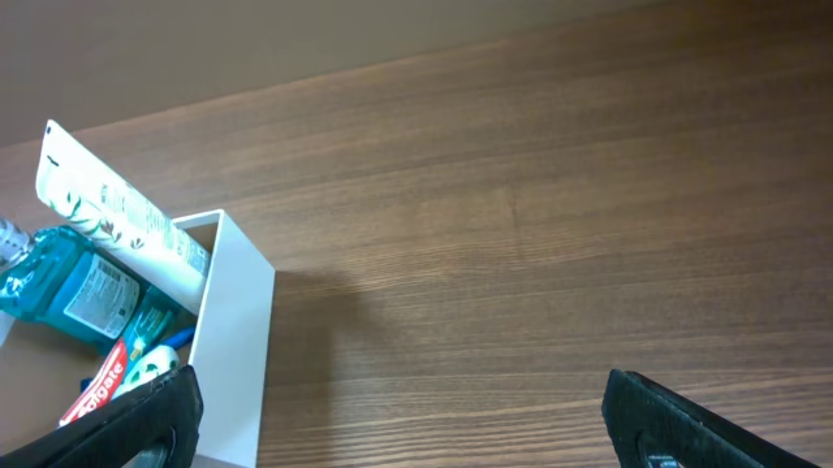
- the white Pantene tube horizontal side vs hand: left
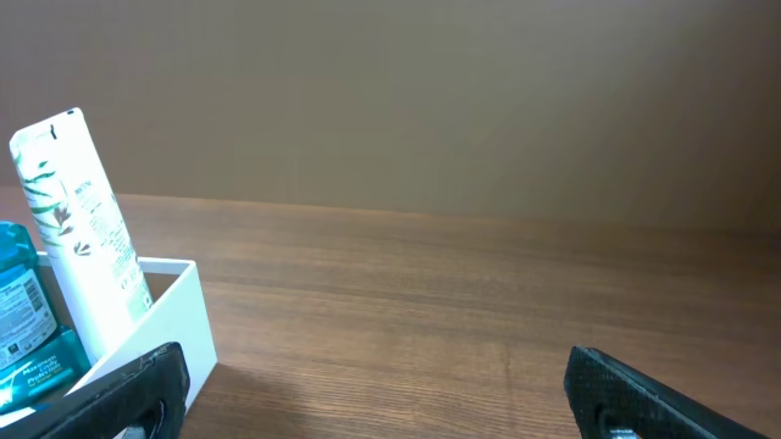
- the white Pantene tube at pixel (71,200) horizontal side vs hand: left
